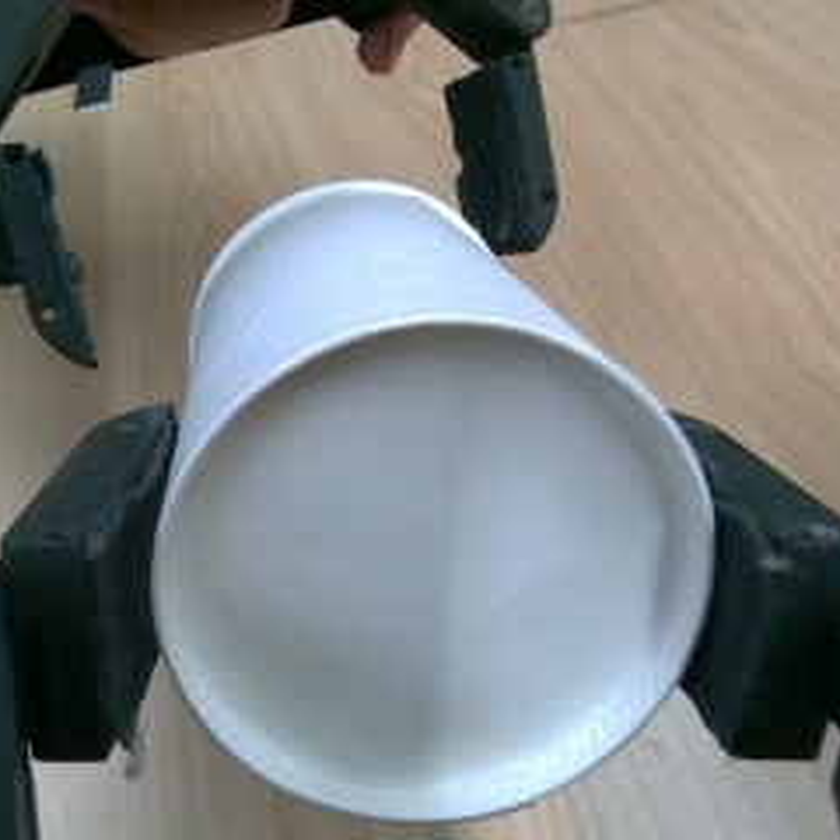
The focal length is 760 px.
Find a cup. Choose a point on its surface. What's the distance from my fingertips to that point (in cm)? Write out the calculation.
Where the fingertips would meet: pixel (394, 463), depth ~ 11.2 cm
Cup: pixel (432, 586), depth ~ 7.4 cm
Forward = object depth - fingertip depth = 7.4 - 11.2 = -3.8 cm
Right of the fingertips ~ 0.1 cm
Down from the fingertips ~ 1.0 cm
Total distance = sqrt(forward**2 + right**2 + down**2) = sqrt((-3.8)**2 + 0.1**2 + 1.0**2) = 3.9 cm
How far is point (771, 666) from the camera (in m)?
0.068
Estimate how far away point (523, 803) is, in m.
0.076
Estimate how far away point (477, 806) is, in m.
0.076
